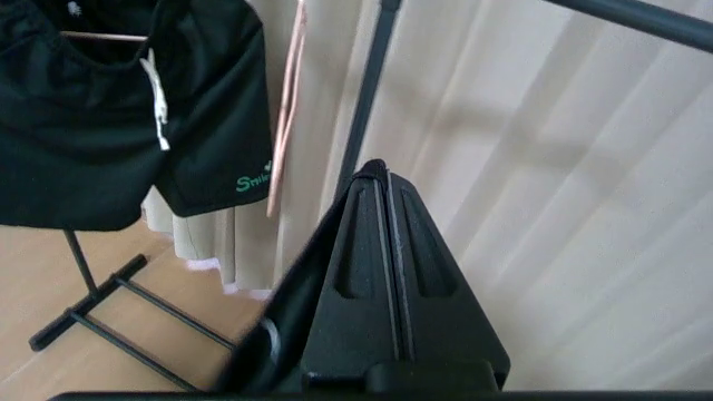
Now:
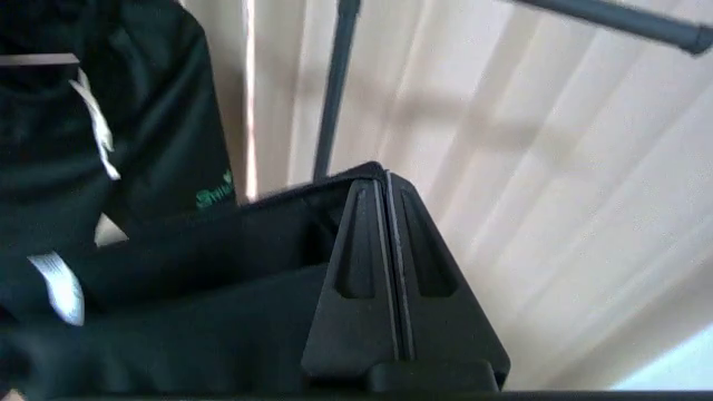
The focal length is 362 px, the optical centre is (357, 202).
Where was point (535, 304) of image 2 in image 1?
[566, 343]
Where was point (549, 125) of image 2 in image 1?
[598, 147]
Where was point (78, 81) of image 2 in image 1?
[147, 59]
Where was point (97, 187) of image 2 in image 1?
[150, 158]
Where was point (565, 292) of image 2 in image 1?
[601, 334]
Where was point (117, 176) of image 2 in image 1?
[168, 148]
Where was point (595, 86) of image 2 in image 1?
[653, 110]
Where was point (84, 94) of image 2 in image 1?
[149, 69]
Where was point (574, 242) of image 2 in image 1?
[616, 279]
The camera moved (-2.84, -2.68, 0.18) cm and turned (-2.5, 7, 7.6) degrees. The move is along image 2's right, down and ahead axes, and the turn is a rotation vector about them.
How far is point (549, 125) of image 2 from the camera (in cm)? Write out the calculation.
Same point in image 1: (598, 147)
Lens distortion: small
Corrected for the turn = (598, 147) rotated by (2.5, -7, -7.6) degrees = (531, 108)
Disparity in x = 531 - 549 = -18 px
Pixels from centre = 531 - 357 = 174 px
Depth = (focal length * move right - pixels from centre * move ahead) / disparity = (362 * (-2.84) - 174 * 0.18) / (-18) = (-1028.08 - 31.32) / (-18) = -1059.4 / (-18) = 58.9 cm
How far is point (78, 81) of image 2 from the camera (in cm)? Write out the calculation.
Same point in image 1: (147, 59)
Lens distortion: too large to triangulate
Estimated depth ~ 49.8 cm
